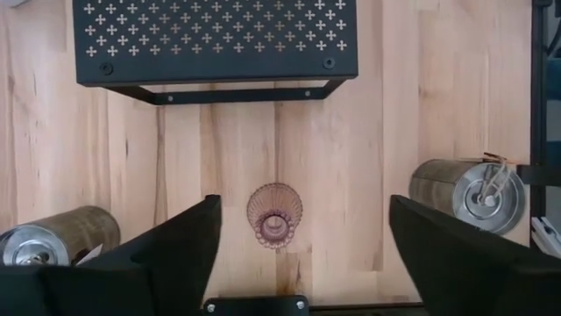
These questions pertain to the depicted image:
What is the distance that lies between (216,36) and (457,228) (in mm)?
207

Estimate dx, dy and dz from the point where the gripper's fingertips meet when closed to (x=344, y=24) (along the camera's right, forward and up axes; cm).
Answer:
(3.8, 11.1, 12.6)

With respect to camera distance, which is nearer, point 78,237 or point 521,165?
point 78,237

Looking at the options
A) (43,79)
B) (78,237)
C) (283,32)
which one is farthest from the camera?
(43,79)

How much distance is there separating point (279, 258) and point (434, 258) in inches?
11.86

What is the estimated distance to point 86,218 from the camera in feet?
1.04

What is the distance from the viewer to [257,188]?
35.7cm

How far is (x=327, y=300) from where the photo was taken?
36.5 centimetres

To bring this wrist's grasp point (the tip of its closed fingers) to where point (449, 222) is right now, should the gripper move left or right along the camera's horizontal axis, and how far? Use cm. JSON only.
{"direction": "right", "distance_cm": 3.6}

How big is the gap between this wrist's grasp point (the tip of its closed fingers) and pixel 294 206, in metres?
0.25

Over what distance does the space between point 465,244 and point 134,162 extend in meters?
0.36

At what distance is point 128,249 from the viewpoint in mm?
65

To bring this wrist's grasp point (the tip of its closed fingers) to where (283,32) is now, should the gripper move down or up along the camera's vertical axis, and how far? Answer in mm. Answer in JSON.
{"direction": "up", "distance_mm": 118}

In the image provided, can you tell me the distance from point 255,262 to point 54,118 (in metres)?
0.31

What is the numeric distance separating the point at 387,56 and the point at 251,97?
0.596 ft

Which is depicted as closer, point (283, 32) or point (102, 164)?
point (283, 32)

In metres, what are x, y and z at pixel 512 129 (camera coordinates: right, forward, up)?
(0.301, 0.368, 0.041)

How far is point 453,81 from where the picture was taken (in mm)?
364

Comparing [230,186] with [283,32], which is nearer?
[283,32]

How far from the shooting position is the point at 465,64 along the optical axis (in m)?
0.36

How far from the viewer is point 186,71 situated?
0.711 ft

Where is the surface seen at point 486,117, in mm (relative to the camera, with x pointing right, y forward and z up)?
(266, 366, 57)

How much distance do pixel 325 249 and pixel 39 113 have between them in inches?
15.53

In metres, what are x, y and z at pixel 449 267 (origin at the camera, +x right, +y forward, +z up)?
(0.044, 0.074, -0.028)

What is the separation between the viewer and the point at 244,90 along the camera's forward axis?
0.35m

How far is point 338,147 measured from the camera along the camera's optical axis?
1.177ft

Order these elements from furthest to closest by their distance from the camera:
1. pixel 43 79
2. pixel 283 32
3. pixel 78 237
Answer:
pixel 43 79 > pixel 78 237 > pixel 283 32
